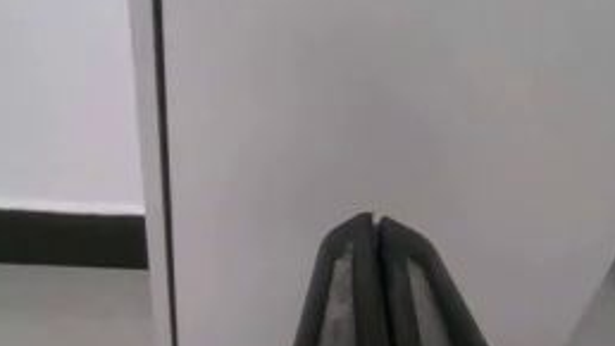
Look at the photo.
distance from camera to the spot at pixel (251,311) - 18.0 inches
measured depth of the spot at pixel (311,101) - 14.4 inches
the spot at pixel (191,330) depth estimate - 18.3 inches
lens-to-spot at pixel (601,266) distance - 17.7 inches
